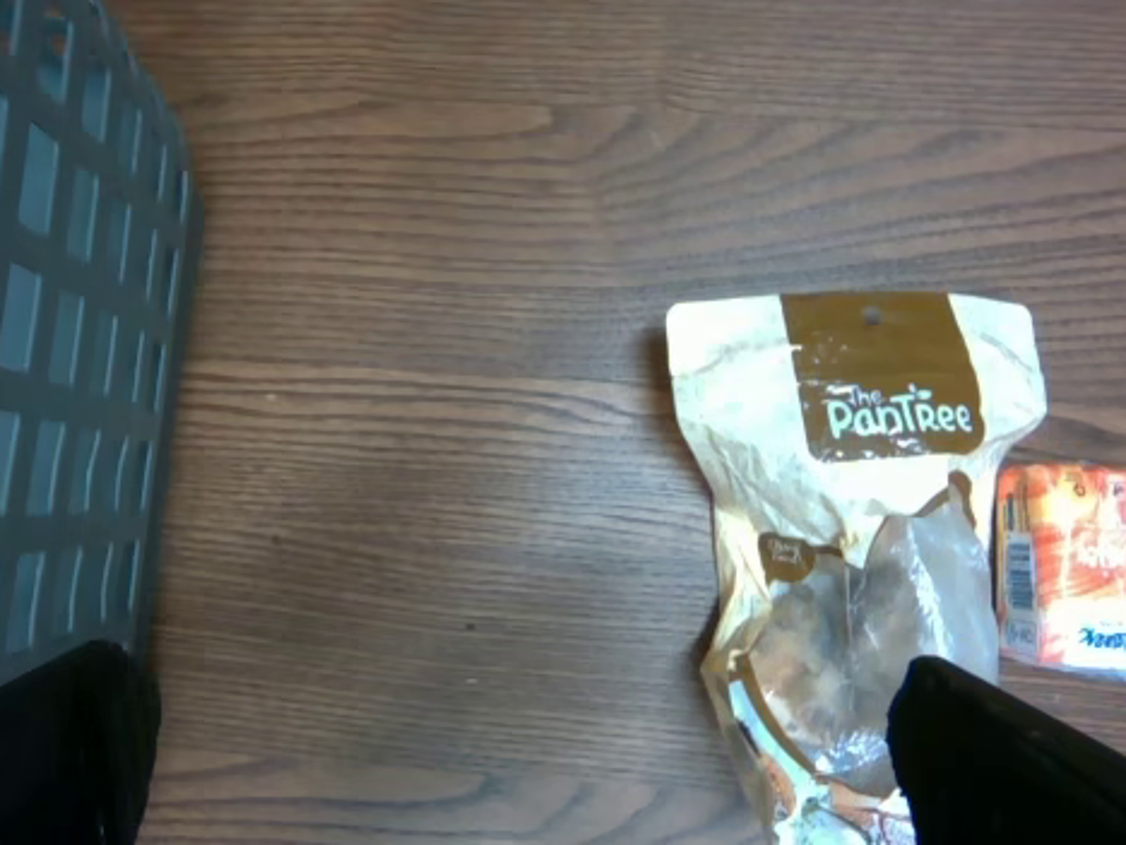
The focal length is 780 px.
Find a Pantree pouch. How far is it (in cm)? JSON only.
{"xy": [857, 398], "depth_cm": 28.1}
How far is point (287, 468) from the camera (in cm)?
33.0
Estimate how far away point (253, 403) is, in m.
0.334
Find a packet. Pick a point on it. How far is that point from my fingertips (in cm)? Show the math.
Where the fingertips would meet: at (508, 691), depth ≈ 9.5 cm
Packet: at (1086, 571), depth ≈ 28.9 cm
Forward = object depth − fingertip depth = 28.9 − 9.5 = 19.4 cm
Right of the fingertips ≈ 21.4 cm
Down from the fingertips ≈ 2.5 cm
Straight-line distance = √(forward² + right² + down²) = √(19.4² + 21.4² + 2.5²) = 29.0 cm
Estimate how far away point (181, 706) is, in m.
0.320
